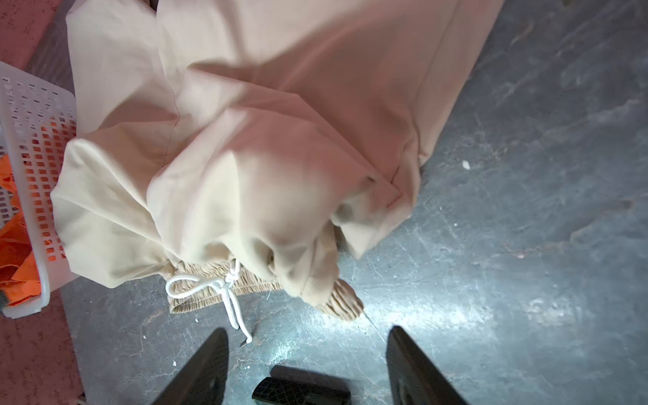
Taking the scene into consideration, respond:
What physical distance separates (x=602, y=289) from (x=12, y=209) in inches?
28.44

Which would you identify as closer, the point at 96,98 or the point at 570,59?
the point at 570,59

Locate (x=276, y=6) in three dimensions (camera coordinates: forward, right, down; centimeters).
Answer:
(22.9, -4.4, -16.9)

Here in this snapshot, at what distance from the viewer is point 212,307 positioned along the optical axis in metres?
0.322

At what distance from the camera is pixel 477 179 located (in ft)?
0.602

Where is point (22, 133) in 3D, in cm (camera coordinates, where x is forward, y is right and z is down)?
(31.5, -41.2, -8.8)

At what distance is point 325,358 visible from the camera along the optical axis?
256mm

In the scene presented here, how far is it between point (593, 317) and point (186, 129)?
359 millimetres

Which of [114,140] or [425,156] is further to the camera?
[114,140]

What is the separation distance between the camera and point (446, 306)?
0.203m

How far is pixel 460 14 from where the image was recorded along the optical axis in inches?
6.84

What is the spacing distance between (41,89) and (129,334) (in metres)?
0.397

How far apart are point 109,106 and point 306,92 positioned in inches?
12.70

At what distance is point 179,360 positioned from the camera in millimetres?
370

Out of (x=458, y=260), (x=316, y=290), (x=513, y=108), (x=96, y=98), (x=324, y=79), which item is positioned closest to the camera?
(x=316, y=290)

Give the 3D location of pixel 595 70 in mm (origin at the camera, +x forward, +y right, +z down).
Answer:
(154, 150, -69)

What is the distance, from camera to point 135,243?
0.290 meters

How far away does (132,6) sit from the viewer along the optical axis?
0.289 metres

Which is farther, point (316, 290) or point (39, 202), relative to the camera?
point (39, 202)

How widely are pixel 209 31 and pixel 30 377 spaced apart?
79.4cm

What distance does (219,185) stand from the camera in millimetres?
121

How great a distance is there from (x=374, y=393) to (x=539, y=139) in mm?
227

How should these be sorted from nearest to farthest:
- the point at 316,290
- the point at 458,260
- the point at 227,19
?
the point at 316,290 < the point at 458,260 < the point at 227,19
